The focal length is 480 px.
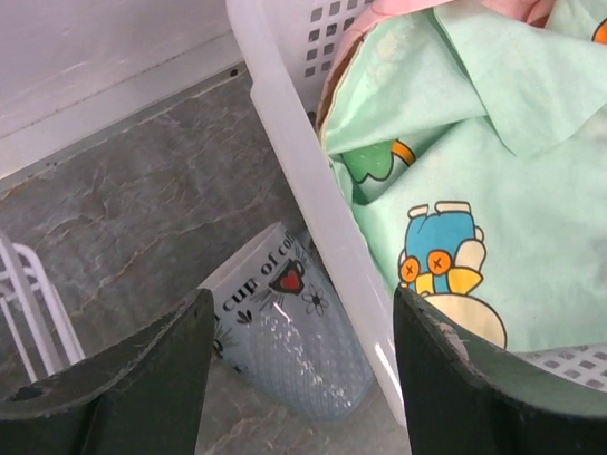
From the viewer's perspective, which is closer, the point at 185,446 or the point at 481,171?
the point at 185,446

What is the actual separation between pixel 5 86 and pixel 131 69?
68 mm

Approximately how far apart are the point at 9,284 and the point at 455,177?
9.80 inches

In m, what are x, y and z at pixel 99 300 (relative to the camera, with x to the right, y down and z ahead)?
(-0.109, 0.039, 0.258)

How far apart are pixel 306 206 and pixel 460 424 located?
0.353 ft

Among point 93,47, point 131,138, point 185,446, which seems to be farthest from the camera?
point 131,138

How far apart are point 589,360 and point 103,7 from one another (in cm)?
30.7

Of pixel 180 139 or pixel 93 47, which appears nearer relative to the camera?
pixel 93 47

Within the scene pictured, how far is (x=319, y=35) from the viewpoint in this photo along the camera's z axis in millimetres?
241

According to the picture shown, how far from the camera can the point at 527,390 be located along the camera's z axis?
0.239ft

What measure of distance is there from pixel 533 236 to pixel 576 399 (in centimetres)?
24.0

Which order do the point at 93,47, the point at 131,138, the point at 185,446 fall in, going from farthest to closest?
1. the point at 131,138
2. the point at 93,47
3. the point at 185,446

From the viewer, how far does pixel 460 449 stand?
0.083 m

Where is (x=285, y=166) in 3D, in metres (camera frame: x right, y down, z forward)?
(-0.007, -0.023, 0.181)

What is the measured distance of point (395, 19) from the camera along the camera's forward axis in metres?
0.246

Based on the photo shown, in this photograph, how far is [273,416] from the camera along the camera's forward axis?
26.4 cm

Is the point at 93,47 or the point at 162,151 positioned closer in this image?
the point at 93,47

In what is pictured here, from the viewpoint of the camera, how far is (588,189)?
0.952 feet

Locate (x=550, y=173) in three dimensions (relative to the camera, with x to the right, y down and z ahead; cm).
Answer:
(14.8, -3.2, 28.7)

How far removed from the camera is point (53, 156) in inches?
10.52

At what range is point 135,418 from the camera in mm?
80

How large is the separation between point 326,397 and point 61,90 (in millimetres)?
218

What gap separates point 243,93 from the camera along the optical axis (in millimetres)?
291
